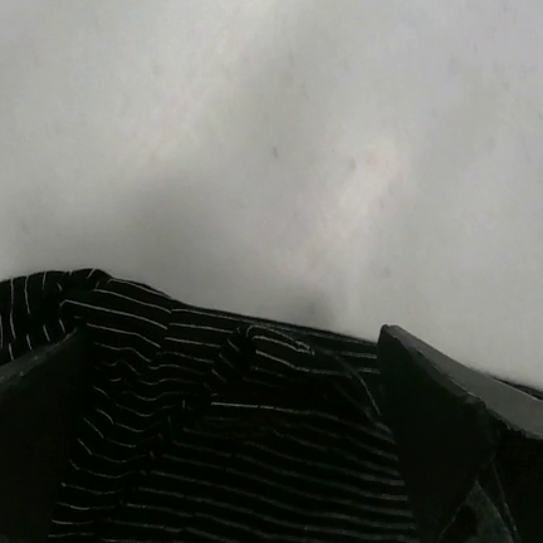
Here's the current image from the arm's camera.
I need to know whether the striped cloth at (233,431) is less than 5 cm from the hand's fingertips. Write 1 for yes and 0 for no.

1

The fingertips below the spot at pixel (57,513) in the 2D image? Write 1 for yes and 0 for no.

0

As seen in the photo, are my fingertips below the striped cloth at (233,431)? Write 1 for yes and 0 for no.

0

